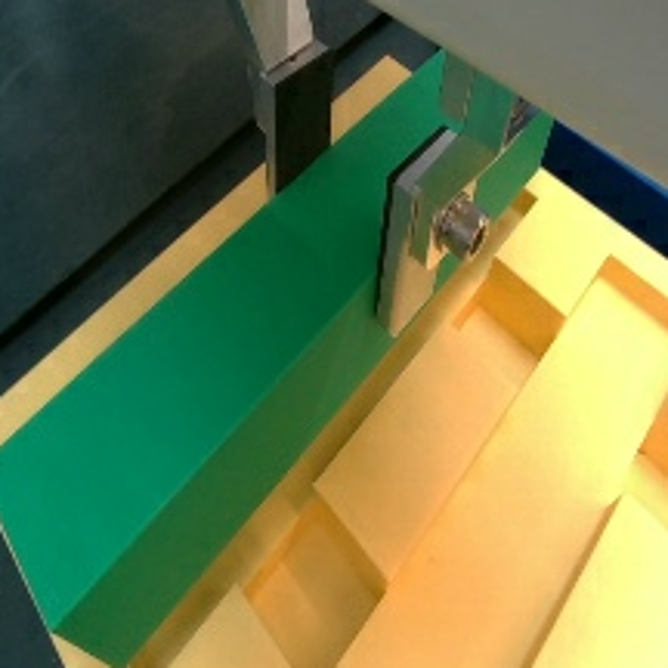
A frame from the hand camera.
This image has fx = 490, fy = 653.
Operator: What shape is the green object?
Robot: It is a long rectangular block.
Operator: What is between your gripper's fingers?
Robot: a long green block
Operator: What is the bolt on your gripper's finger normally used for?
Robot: A bolt is normally used to fasten parts together.
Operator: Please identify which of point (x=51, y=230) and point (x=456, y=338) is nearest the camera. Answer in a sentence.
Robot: In this photo, of point (x=51, y=230) and point (x=456, y=338), the one closer to the camera is point (x=456, y=338).
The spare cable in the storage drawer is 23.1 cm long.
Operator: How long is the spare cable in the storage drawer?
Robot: The spare cable is 23.1 cm long.
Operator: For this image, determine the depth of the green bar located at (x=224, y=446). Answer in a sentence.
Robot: From where the picture was taken, the green bar located at (x=224, y=446) is about 4.3 inches away.
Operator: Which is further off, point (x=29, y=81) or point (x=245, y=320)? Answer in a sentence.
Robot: Seen from the camera, of point (x=29, y=81) and point (x=245, y=320) the further one is point (x=29, y=81).
